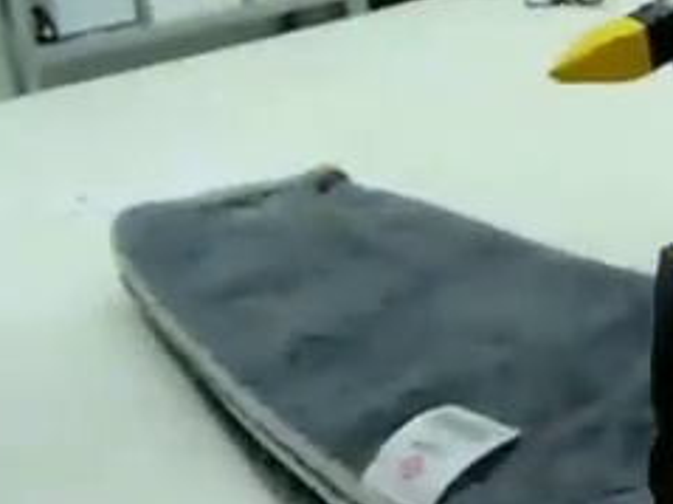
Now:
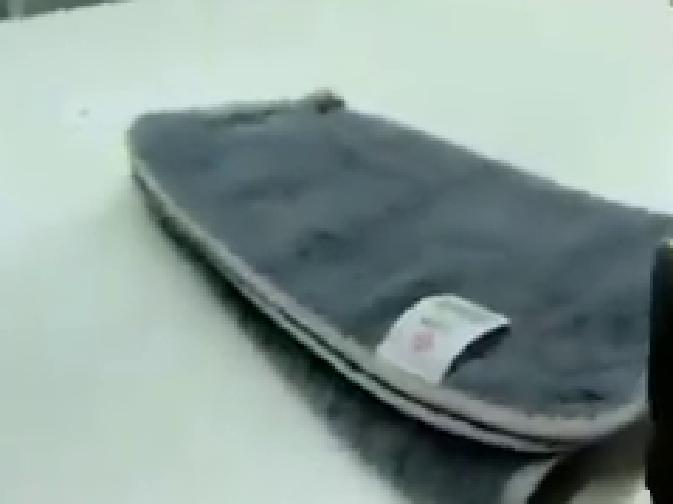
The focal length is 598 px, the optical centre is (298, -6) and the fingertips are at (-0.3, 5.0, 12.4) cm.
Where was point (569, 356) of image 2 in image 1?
[578, 480]
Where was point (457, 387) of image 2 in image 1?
out of view
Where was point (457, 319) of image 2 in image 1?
[454, 439]
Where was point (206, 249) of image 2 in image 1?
[190, 356]
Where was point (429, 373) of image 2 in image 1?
[418, 503]
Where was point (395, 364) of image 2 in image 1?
[381, 492]
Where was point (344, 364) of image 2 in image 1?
[327, 490]
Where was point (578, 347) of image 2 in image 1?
[589, 466]
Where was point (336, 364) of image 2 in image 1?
[318, 490]
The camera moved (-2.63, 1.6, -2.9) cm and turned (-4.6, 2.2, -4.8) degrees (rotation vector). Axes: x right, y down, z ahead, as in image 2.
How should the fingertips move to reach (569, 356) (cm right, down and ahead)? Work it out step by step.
In image 1: (578, 480)
Lens distortion: too large to triangulate
Depth by eye ~ 16.8 cm
Right of the camera ~ 9.7 cm
Down from the camera ~ 12.9 cm
From the fingertips = (right, down, depth) - fingertips = (9.7, 12.9, 16.8) - (-0.3, 5.0, 12.4) = (10.0, 7.9, 4.4) cm
Is that point where the fingertips would close? no
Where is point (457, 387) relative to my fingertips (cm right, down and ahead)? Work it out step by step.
In image 1: out of view, so can't triangulate
Depth by eye ~ 16.6 cm
Right of the camera ~ 5.4 cm
Down from the camera ~ 13.4 cm
From the fingertips = (right, down, depth) - fingertips = (5.4, 13.4, 16.6) - (-0.3, 5.0, 12.4) = (5.7, 8.4, 4.2) cm
Is that point where the fingertips would close? no
